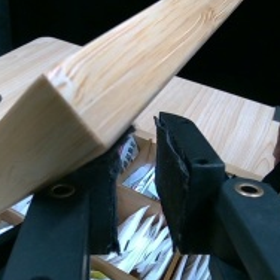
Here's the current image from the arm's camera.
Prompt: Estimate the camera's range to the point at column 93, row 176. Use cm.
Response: 8.2 centimetres

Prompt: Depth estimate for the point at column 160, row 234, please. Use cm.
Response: 24.7 centimetres

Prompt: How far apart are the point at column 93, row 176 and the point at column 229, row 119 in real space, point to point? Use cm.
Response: 44.9 centimetres

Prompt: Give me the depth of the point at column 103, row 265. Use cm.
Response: 21.5 centimetres

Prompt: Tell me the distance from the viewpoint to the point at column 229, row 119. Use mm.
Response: 505 millimetres

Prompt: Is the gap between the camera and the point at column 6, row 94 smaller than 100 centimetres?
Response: yep

